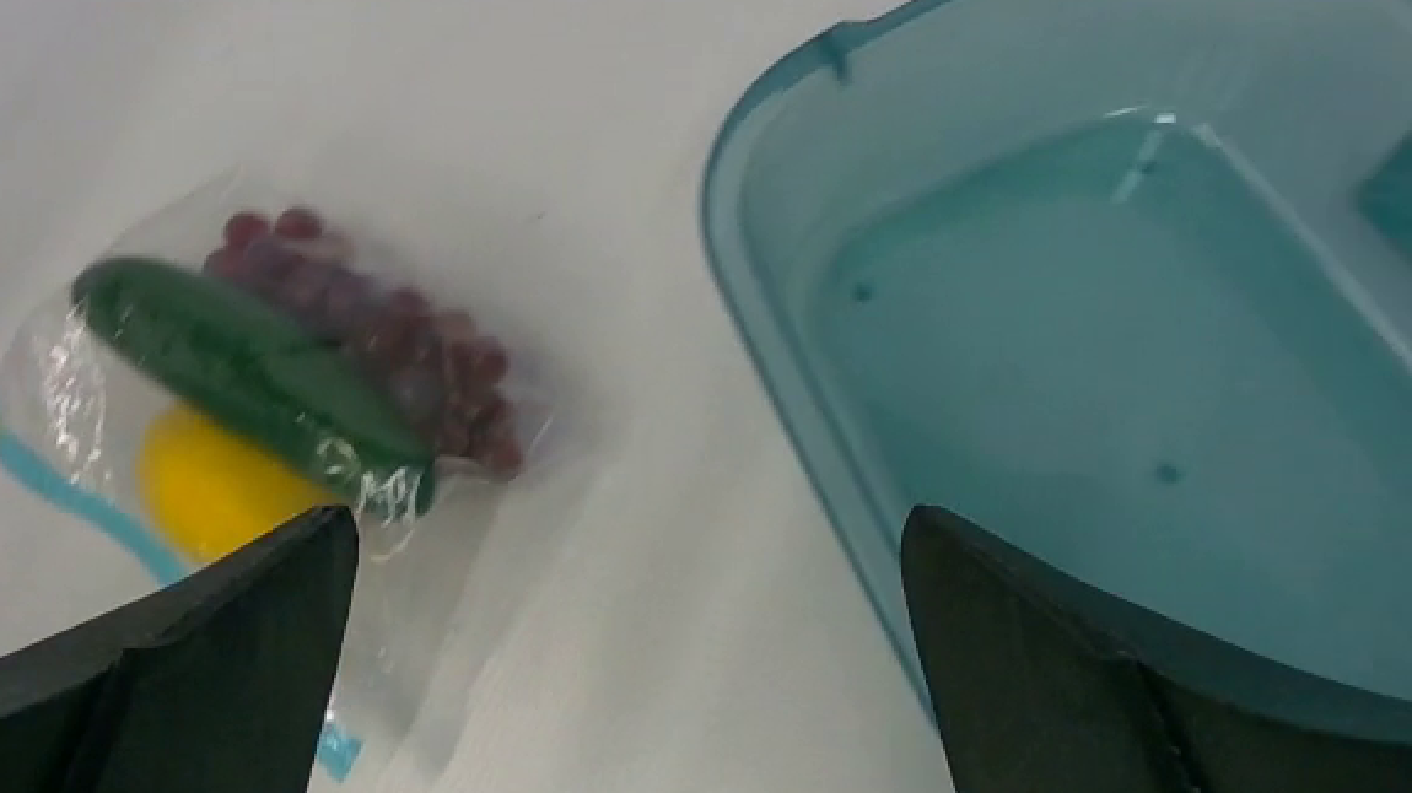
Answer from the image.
Operator: Want the yellow lemon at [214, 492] closer to the image centre? Push it from which side, right or left?
Robot: left
Operator: The yellow lemon should sit in the middle of the final image. Trimming is not allowed, only adding canvas: which side, right or left?
Robot: left
Operator: With x growing to the right, is centre_x minus the dark green cucumber's x greater than zero?
Robot: yes
Operator: If someone accidentally deleted half the image and the dark green cucumber vanished, which half went, left or right?
Robot: left
